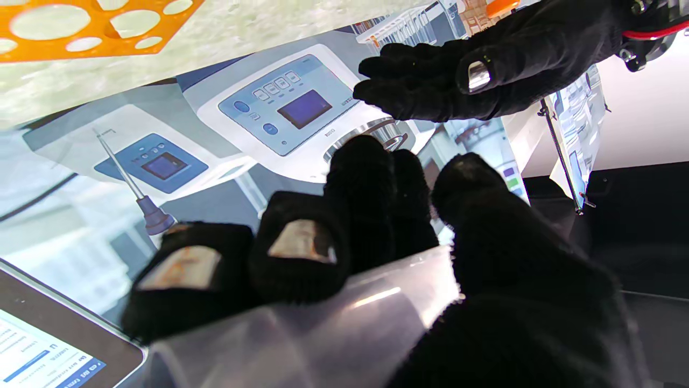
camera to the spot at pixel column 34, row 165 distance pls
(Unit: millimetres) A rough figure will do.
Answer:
approx. 405 millimetres
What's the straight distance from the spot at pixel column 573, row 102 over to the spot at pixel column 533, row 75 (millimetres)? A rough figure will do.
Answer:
approx. 2001 millimetres
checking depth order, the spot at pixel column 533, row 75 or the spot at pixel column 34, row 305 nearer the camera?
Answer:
the spot at pixel column 533, row 75
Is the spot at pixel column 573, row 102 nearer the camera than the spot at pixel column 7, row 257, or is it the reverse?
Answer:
the spot at pixel column 7, row 257
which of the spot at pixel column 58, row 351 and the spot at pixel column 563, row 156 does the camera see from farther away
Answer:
the spot at pixel column 563, row 156
